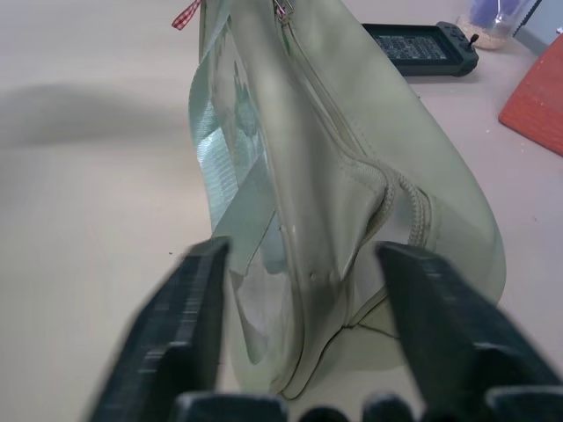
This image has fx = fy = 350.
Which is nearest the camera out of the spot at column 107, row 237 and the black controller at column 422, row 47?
spot at column 107, row 237
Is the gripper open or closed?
It is open
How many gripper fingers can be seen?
Two
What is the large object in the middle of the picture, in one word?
Bag
